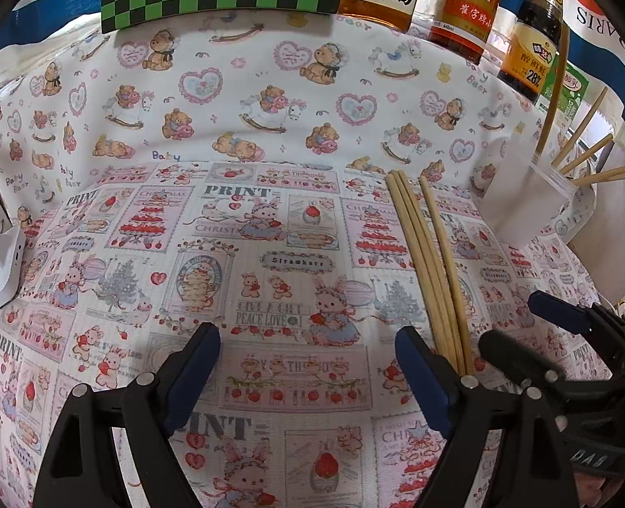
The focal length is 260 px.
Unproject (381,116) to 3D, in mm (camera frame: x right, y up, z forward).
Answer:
(63, 124, 202)

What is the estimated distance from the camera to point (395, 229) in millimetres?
196

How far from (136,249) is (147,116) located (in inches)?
4.82

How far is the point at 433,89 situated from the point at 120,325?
294 millimetres

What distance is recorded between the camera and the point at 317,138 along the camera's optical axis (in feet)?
0.71

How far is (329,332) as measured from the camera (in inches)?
5.18

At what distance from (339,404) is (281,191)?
0.16 m

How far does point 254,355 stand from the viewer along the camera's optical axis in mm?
117

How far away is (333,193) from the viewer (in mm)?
211

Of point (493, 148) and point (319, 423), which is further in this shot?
point (493, 148)

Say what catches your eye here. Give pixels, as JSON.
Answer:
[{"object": "green checkered box", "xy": [219, 1]}]

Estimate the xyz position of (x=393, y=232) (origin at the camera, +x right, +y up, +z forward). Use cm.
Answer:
(6.3, 1.6, 19.2)

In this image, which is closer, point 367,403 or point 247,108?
point 367,403

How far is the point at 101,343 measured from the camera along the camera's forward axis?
0.10m

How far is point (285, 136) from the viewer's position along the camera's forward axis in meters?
0.21

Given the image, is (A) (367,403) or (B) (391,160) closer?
(A) (367,403)

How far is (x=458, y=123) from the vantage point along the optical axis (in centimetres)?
20.5

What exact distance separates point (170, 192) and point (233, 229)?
0.238 ft
